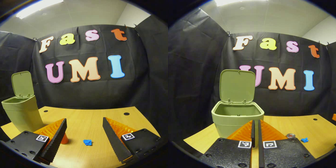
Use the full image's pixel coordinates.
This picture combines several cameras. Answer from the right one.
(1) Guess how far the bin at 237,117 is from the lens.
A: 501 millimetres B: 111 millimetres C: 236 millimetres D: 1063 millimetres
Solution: C: 236 millimetres
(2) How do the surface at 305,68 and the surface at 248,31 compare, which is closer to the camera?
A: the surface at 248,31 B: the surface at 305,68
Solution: B: the surface at 305,68
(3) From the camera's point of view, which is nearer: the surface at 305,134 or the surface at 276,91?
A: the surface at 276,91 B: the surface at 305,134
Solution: B: the surface at 305,134
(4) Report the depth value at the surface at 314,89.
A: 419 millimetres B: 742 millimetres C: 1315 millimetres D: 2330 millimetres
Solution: B: 742 millimetres
